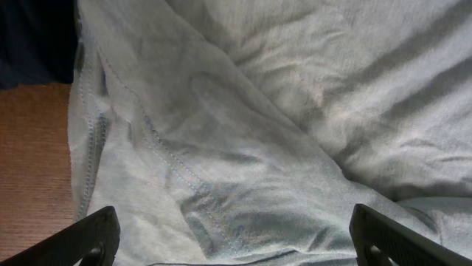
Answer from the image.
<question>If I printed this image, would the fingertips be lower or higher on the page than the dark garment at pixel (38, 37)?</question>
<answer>In the image, the fingertips appear lower than the dark garment at pixel (38, 37).</answer>
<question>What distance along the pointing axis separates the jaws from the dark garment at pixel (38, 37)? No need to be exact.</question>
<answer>The dark garment at pixel (38, 37) is 0.04m ahead.</answer>
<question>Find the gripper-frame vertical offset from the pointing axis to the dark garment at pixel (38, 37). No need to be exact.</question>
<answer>Move 0.06m up.</answer>
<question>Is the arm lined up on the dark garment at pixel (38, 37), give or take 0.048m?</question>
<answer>No.</answer>
